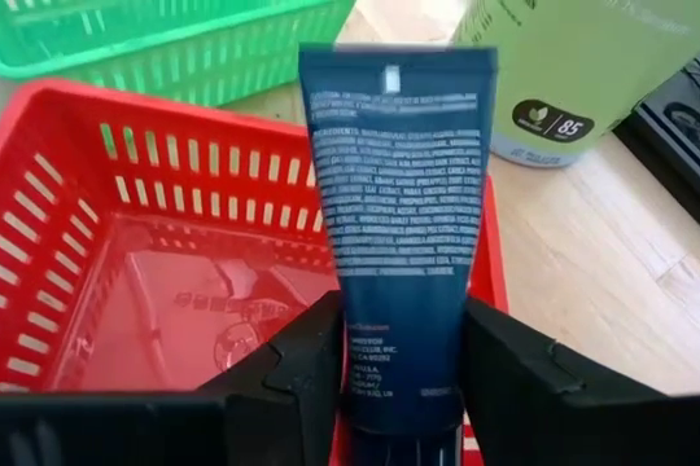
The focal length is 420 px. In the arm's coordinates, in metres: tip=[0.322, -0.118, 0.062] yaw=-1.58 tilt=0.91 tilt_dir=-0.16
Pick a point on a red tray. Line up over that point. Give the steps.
Red tray: at (134, 253)
Spot straight below the gripper: (393, 307)
Offset right in the picture: about -0.083 m
Offset up in the picture: about 0.035 m
Picture right, in the arm's axes = (cos(yaw), sin(yaw)) = (cos(-1.58), sin(-1.58)) = (-0.009, -1.000)
Picture up, in the arm's axes = (-sin(yaw), cos(yaw)) = (1.000, -0.009)
Move = offset right * picture right + offset up * picture up = -0.083 * (-0.009, -1.000) + 0.035 * (1.000, -0.009) = (0.036, 0.083) m
New position = tip + move = (0.322, -0.118) + (0.036, 0.083) = (0.358, -0.035) m
Distance to move = sqrt(0.036^2 + 0.083^2) = 0.090 m
Lined up before moving (within 0.02 m)? 0.090 >= 0.02, so no
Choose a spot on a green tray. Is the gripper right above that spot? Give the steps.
Green tray: at (202, 52)
Spot straight below the gripper: (393, 307)
Offset right in the picture: about -0.066 m
Offset up in the picture: about 0.100 m
Picture right, in the arm's axes = (cos(yaw), sin(yaw)) = (cos(-1.58), sin(-1.58)) = (-0.009, -1.000)
Picture up, in the arm's axes = (-sin(yaw), cos(yaw)) = (1.000, -0.009)
Move = offset right * picture right + offset up * picture up = -0.066 * (-0.009, -1.000) + 0.100 * (1.000, -0.009) = (0.101, 0.065) m
New position = tip + move = (0.322, -0.118) + (0.101, 0.065) = (0.423, -0.053) m
Distance to move = sqrt(0.101^2 + 0.065^2) = 0.120 m
Lined up (within 0.02 m)? 0.120 >= 0.02, so no
